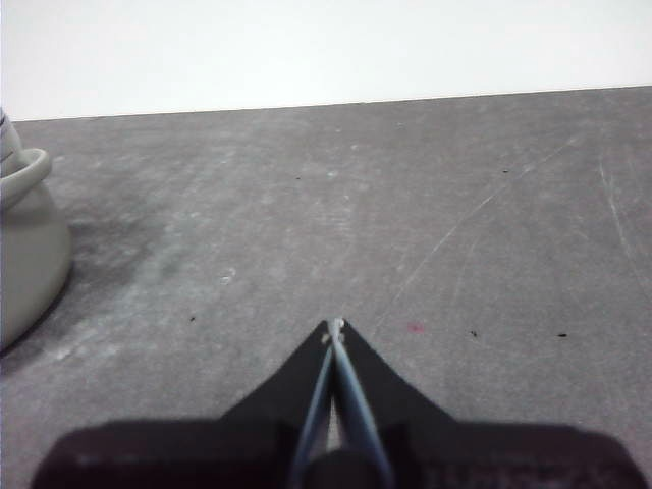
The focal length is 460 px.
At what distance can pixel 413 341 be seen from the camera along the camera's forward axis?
29.2 centimetres

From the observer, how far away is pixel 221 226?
1.453 ft

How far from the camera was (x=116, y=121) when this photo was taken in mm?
794

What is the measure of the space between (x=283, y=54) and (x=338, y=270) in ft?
1.62

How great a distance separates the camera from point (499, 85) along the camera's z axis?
0.71 metres

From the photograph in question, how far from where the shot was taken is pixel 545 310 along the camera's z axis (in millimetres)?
304

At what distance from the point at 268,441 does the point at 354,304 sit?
27.6cm

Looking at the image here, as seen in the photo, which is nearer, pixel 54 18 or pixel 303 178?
pixel 303 178

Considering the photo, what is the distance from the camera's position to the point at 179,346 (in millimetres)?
309

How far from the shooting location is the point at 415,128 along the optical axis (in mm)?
623

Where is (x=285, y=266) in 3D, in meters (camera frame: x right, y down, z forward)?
(-0.040, 0.019, 0.377)

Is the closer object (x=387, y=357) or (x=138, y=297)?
(x=387, y=357)

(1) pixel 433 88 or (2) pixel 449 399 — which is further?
(1) pixel 433 88

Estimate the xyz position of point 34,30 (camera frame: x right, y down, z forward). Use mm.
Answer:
(-503, -358, 768)

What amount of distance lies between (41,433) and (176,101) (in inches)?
25.90

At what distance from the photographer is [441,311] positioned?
1.026 ft

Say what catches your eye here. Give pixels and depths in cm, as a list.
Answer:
- pot (25, 254): 30.5 cm

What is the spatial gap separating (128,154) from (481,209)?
19.10 inches
